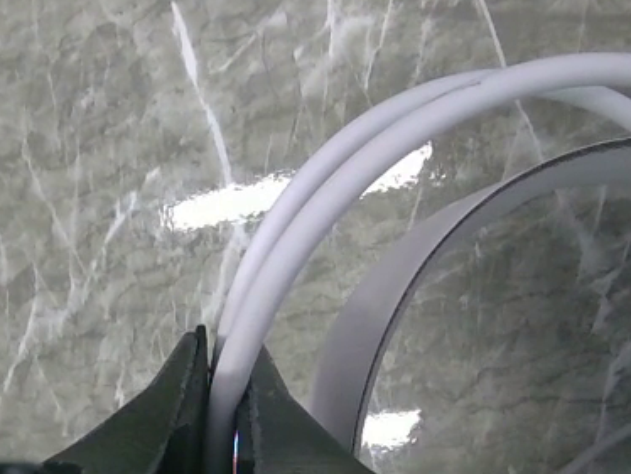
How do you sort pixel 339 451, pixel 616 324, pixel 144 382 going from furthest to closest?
1. pixel 144 382
2. pixel 616 324
3. pixel 339 451

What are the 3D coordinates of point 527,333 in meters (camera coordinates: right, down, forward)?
(0.075, 0.035, 0.241)

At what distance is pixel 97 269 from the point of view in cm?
28.8

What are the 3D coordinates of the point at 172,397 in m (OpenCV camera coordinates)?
(-0.022, 0.024, 0.098)

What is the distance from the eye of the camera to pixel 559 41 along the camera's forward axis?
22.8cm

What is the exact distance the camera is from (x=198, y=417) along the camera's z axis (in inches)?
3.64

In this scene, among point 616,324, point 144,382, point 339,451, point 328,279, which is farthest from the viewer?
point 144,382

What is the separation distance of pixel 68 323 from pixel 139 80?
0.115m

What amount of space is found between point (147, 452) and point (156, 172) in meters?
0.209

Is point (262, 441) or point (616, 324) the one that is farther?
point (616, 324)

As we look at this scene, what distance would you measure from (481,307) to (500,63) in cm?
8.5

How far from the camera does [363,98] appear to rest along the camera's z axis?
9.76 inches

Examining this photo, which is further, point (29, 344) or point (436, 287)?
point (29, 344)

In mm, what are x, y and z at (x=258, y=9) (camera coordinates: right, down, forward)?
(-22, -87, 255)

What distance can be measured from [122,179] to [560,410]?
195mm

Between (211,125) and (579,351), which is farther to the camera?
(211,125)

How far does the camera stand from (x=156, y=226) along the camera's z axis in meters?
0.277

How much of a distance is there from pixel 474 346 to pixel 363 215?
2.49 inches

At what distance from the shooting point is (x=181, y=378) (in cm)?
10.6

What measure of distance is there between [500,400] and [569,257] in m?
0.058

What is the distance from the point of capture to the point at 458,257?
0.802 feet

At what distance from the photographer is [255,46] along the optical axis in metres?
0.257

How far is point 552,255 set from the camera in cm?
23.6
